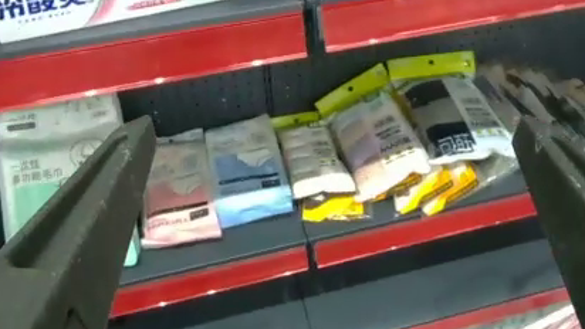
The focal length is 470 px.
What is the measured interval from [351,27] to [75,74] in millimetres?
227

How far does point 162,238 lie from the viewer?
705 mm

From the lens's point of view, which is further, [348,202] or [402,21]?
[348,202]

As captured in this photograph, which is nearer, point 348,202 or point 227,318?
point 348,202

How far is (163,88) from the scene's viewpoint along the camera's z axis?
764mm

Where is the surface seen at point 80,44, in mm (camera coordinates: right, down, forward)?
(-165, -94, 363)

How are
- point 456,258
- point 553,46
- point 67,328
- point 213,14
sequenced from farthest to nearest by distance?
point 456,258 → point 553,46 → point 213,14 → point 67,328

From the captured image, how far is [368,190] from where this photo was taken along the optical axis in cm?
72.7

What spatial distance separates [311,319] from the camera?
3.484ft

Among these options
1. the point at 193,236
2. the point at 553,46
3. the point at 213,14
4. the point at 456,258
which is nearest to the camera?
the point at 213,14

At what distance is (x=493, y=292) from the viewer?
1.10 m

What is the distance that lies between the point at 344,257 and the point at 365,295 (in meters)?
0.41

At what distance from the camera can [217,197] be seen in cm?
72.6

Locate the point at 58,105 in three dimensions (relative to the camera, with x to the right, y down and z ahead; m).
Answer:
(-0.355, -0.090, 0.715)

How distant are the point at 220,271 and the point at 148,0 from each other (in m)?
0.44

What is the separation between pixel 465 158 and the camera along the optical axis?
27.21 inches

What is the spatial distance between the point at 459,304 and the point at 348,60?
0.64m

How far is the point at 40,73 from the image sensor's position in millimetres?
363

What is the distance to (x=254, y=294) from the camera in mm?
1082

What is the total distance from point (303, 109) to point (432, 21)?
467 mm

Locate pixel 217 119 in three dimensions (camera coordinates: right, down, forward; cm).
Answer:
(-13.2, -8.0, 83.5)

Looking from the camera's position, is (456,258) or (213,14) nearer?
(213,14)

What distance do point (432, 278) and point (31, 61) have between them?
99.0 cm
